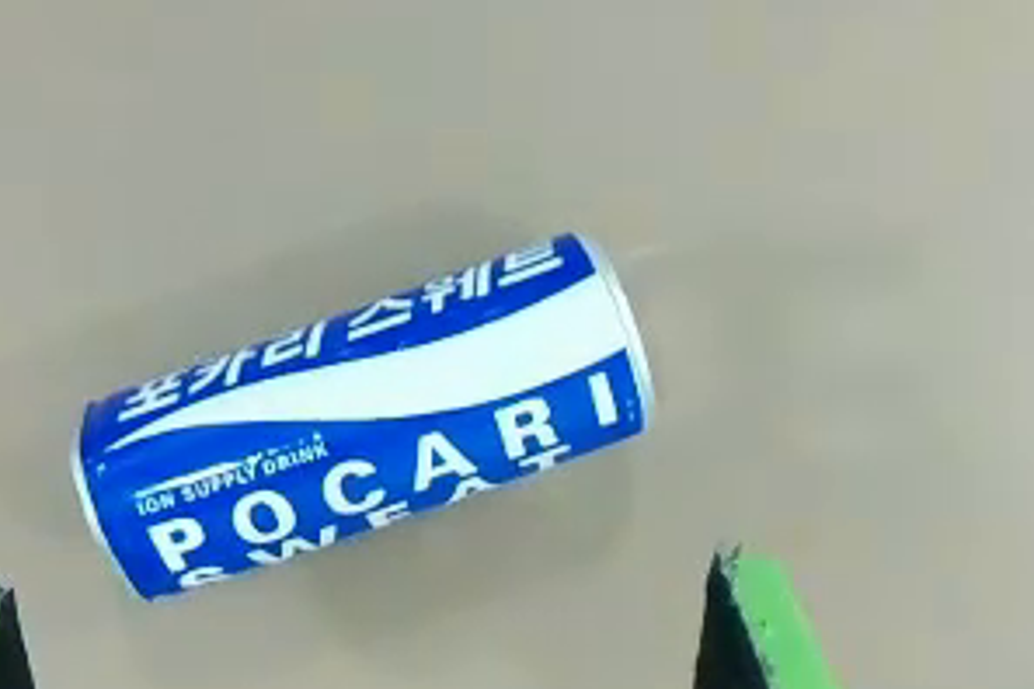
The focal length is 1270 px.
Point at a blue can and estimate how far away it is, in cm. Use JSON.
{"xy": [433, 394], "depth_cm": 26.3}
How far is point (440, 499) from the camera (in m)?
0.271
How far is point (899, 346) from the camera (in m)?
0.309
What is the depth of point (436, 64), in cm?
32.1
